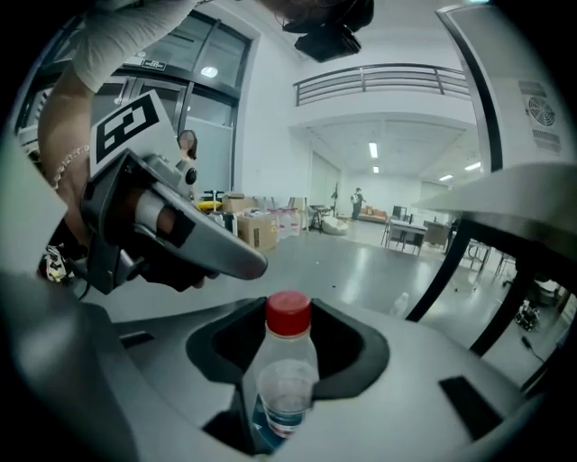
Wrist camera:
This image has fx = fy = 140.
- closer to camera: point 187,127 or point 177,213?
- point 177,213
- I need to know which is nearer the camera, point 390,249 or point 326,188.
- point 390,249
- What's the depth of point 258,170 in this frame? (Unit: metres)
- 2.39 metres
- Give me the depth of point 344,116. (Unit: metres)
- 2.01 metres
- How far does point 187,127 sit from point 177,213? (Unit: metres)
- 2.55 metres
